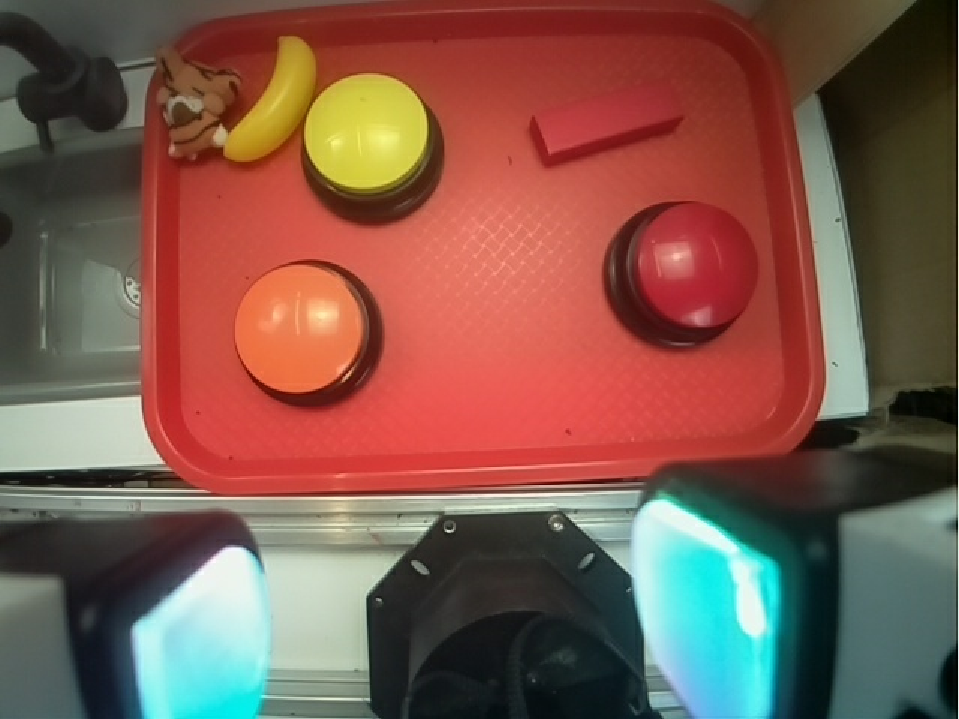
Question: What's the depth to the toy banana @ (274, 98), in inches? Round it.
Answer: 12

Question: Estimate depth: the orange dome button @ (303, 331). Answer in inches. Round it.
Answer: 11

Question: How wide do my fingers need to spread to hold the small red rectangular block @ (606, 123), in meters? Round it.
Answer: 0.03

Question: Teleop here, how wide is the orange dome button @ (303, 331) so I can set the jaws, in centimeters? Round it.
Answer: 7

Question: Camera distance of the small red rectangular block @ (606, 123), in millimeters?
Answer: 302

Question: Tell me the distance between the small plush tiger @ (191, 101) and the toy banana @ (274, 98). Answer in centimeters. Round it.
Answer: 5

